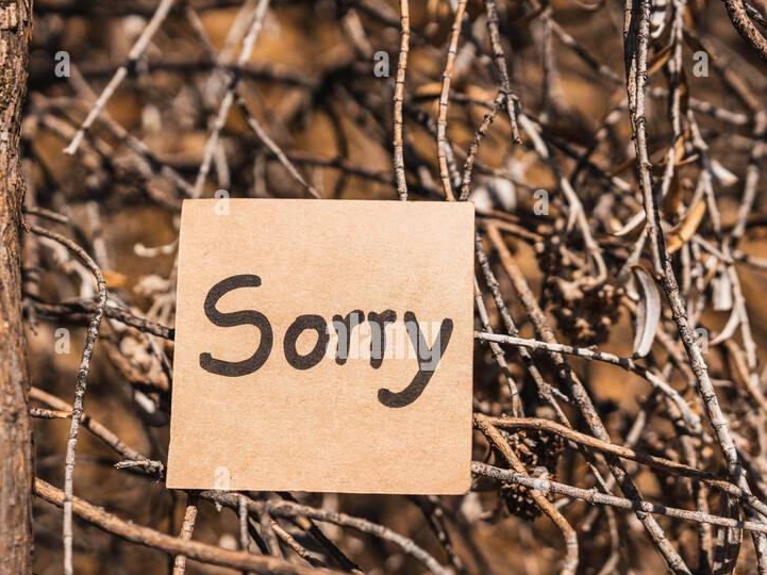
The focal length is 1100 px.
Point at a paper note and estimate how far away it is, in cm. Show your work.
Pixel: (322, 347)
Endpoints: (173, 380), (471, 314)
Size in pixels = √((471 − 173)² + (380 − 314)²) = 305 px
Real size ≈ 9.6 cm
Distance from the camera = focal length × real size / size in pixels = 1100 × 9.6 / 305 = 34.6 cm
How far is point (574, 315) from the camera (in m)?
0.382
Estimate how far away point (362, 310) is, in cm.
34.7
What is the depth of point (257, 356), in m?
0.345
